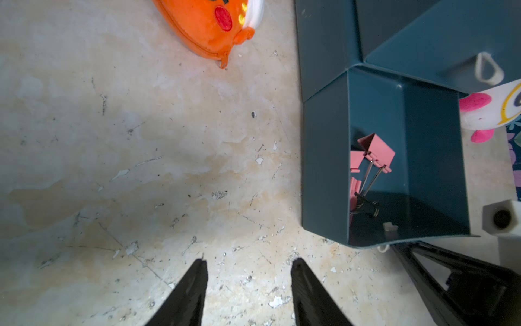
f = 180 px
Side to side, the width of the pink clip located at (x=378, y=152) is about 2.8 cm.
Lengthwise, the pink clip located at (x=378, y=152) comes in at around 4.8 cm.
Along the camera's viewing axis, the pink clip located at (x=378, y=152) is 21.7 cm out.
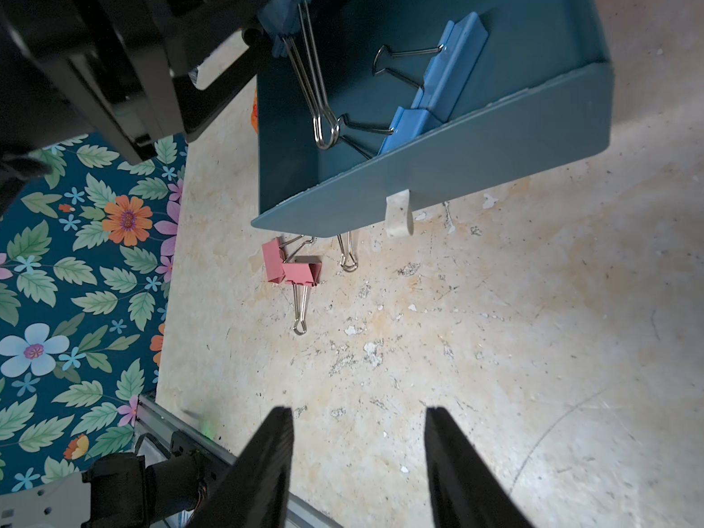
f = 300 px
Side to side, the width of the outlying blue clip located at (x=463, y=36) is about 2.2 cm.
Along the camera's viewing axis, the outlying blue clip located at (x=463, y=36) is 16.1 cm out.
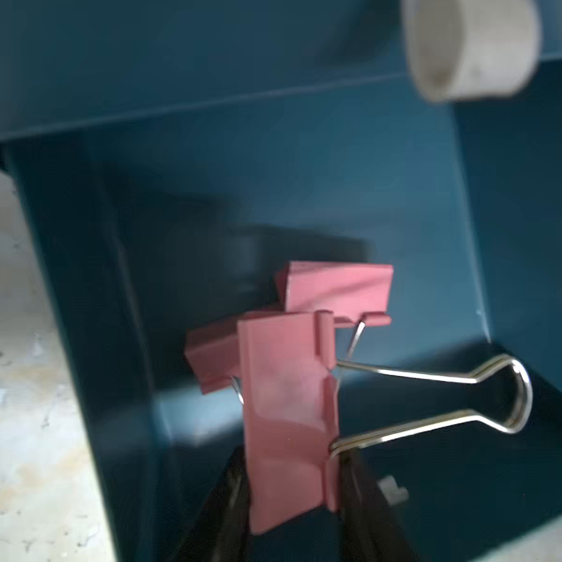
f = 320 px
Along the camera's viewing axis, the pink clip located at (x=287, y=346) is 8.4 cm out.
